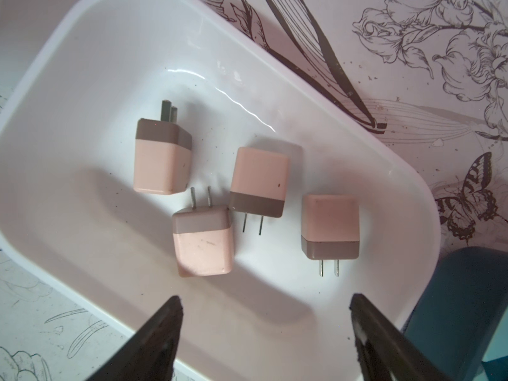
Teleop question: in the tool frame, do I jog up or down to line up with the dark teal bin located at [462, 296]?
down

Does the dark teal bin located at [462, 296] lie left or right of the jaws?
right

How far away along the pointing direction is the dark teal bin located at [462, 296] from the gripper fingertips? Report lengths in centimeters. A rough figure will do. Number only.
4

